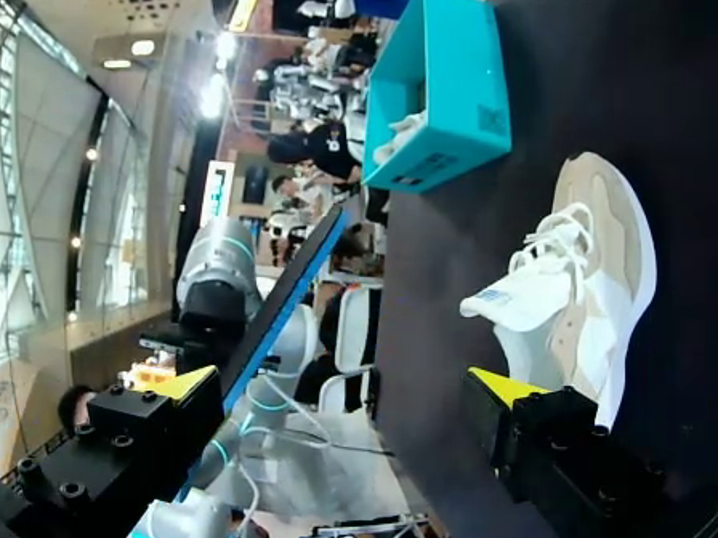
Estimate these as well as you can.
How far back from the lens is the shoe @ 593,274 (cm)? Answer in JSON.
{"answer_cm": 22.3}
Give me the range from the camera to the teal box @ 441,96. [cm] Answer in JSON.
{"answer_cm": 40.4}
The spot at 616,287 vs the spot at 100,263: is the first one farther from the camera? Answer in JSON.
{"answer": false}
